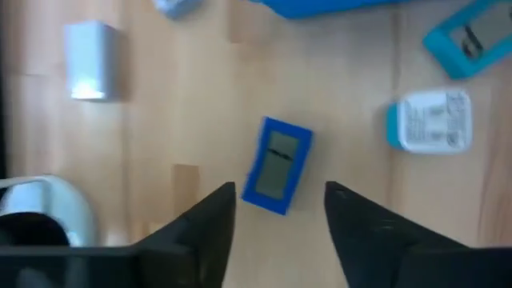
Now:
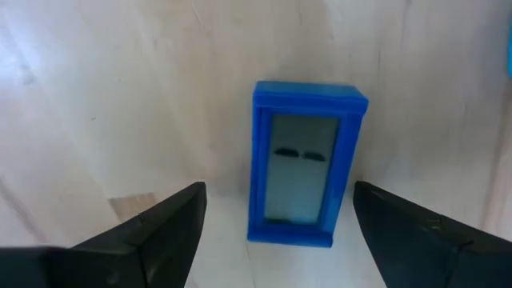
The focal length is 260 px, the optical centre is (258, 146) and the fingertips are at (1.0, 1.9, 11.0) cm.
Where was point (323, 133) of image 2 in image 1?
[292, 145]
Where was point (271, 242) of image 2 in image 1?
[255, 204]
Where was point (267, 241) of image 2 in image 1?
[253, 203]
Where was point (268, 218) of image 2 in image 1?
[257, 191]
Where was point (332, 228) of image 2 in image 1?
[287, 204]
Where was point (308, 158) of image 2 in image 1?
[283, 158]
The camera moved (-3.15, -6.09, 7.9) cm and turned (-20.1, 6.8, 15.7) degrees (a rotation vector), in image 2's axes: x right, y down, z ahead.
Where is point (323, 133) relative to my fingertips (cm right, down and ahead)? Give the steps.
In image 1: (292, 145)
Lens distortion: small
Corrected for the turn = (292, 145) rotated by (20.1, -6.8, -15.7) degrees = (248, 46)
Disparity in y = 46 - 133 = -87 px
Pixels from centre = 46 - 146 = -100 px
Depth = (focal length * move down - pixels from centre * move ahead) / disparity = (260 * (-6.09) - (-100) * 7.9) / (-87) = (-1583.4 - (-790)) / (-87) = -793.4 / (-87) = 9.1 cm
Right of the camera = (x - centre x) * depth / focal length = (323 - 258) * 9.1 / 260 = 2.3 cm
Down from the camera = (y - centre y) * depth / focal length = (133 - 146) * 9.1 / 260 = -0.5 cm
Offset = (right, down, depth) - fingertips = (2.3, -0.5, 9.1) - (1.0, 1.9, 11.0) = (1.3, -2.4, -1.9) cm
If I closed now, would that point be between the fingertips? no
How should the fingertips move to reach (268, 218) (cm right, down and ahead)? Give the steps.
In image 1: (257, 191)
Lens distortion: small
Corrected for the turn = (257, 191) rotated by (20.1, -6.8, -15.7) degrees = (226, 103)
Disparity in y = 103 - 218 = -115 px
Pixels from centre = 103 - 146 = -43 px
Depth = (focal length * move down - pixels from centre * move ahead) / disparity = (260 * (-6.09) - (-43) * 7.9) / (-115) = (-1583.4 - (-339.7)) / (-115) = -1243.7 / (-115) = 10.8 cm
Right of the camera = (x - centre x) * depth / focal length = (268 - 258) * 10.8 / 260 = 0.4 cm
Down from the camera = (y - centre y) * depth / focal length = (218 - 146) * 10.8 / 260 = 3.0 cm
Offset = (right, down, depth) - fingertips = (0.4, 3.0, 10.8) - (1.0, 1.9, 11.0) = (-0.6, 1.1, -0.2) cm
If I closed now, would that point be between the fingertips? yes
